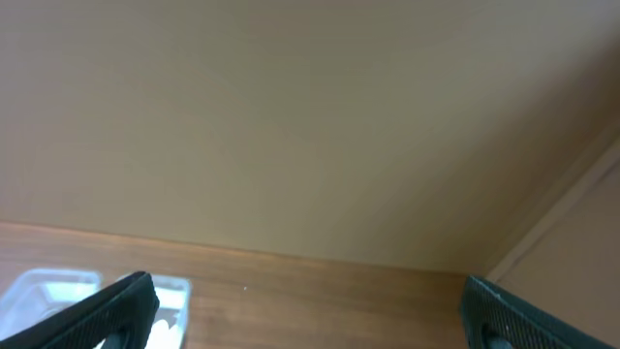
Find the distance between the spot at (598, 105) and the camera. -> 530mm.
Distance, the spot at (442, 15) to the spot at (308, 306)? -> 609mm.
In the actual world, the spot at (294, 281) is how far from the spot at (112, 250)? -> 432mm.
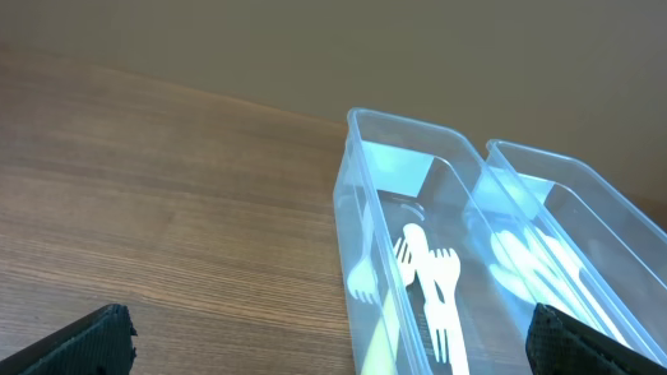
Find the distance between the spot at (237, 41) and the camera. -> 569mm.
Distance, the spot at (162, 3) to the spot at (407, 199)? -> 409mm.
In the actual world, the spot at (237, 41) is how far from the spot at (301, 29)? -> 90mm.
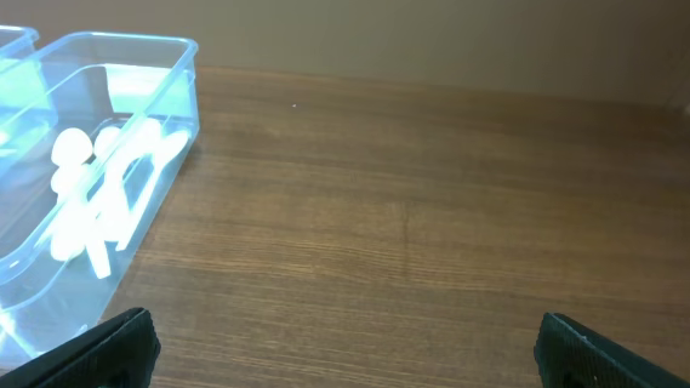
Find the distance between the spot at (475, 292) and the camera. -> 306mm.
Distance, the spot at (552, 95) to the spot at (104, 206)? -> 630mm.
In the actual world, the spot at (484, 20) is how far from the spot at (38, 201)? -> 569mm.
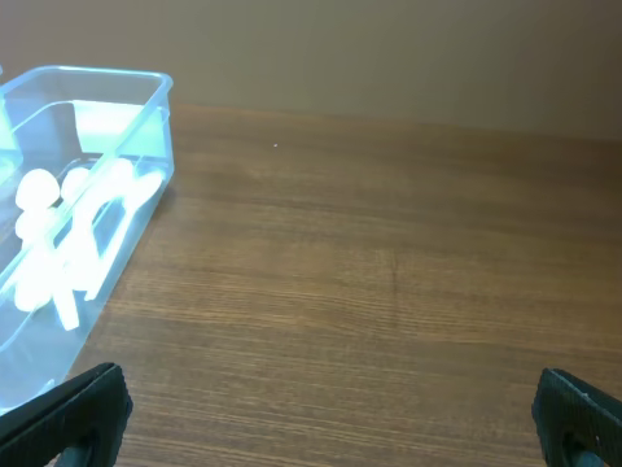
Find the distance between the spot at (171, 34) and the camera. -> 555mm.
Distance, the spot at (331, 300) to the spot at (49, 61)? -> 542mm.
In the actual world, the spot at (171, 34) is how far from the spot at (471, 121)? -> 430mm.
